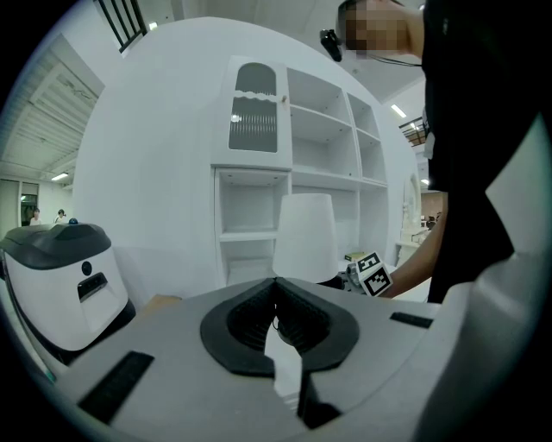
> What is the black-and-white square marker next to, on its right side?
The person's arm
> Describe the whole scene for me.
A wide, round-edged view shows a white room with a white shelving cabinet that has one glass-paned door. A person in black with a blurred face stands on the right, reaching toward a white tapered object and a block with black-and-white square markers. A black-and-white machine sits on the left, and a grey surface with a black gripper fills the front.
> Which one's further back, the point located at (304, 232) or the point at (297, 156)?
the point at (297, 156)
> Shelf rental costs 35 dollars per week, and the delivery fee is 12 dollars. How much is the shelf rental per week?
35 dollars
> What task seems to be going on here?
Handling a white tapered object with a gripper
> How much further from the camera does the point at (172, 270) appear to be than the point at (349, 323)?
16.5 inches
